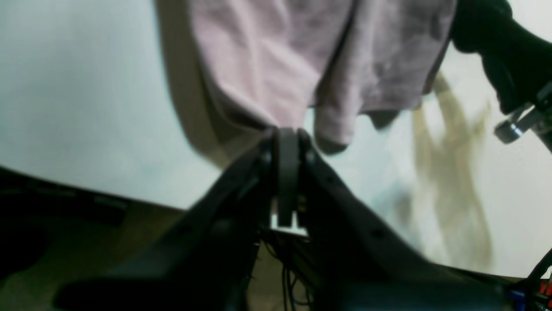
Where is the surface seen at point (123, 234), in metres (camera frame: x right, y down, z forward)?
(-0.539, 0.261, 0.795)

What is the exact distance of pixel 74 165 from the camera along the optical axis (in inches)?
4.88

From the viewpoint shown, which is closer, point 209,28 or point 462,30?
point 209,28

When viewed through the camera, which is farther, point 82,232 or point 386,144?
point 82,232

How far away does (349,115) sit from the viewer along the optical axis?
0.589ft

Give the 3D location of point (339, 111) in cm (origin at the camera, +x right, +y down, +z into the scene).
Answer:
(4.5, -3.5, 17.9)

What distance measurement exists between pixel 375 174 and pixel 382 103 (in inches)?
2.40

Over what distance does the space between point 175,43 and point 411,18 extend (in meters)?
0.183

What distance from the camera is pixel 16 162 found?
0.114 m

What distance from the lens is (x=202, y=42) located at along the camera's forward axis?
13.6 cm

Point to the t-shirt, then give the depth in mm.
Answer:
(302, 55), 172 mm

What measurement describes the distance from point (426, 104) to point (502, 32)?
0.235 ft

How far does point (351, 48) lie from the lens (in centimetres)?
17.6

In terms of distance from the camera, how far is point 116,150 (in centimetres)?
13.1

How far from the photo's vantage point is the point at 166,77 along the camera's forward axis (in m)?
0.135

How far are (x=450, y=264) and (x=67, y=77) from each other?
36.6 centimetres

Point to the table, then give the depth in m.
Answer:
[64,87], 0.117 m

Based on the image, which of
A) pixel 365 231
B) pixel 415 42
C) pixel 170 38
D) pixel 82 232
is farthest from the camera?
pixel 82 232

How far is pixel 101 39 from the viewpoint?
0.121m
